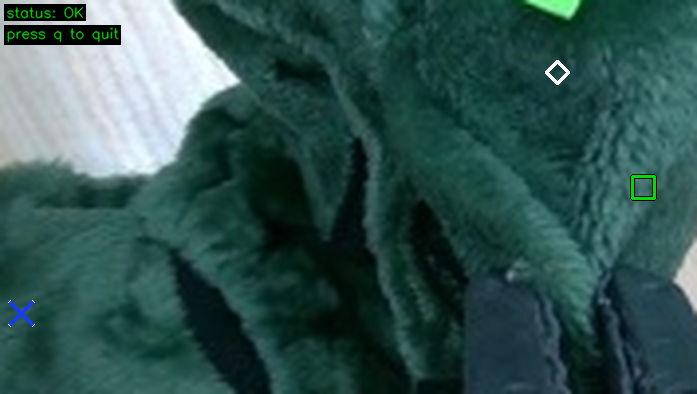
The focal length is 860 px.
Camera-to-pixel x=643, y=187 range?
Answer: ~9.2 centimeters
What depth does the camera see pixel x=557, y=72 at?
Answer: ~9.2 centimeters
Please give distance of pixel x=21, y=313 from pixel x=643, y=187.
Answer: ~14.2 centimeters
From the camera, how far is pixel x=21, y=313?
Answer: ~19.0 centimeters
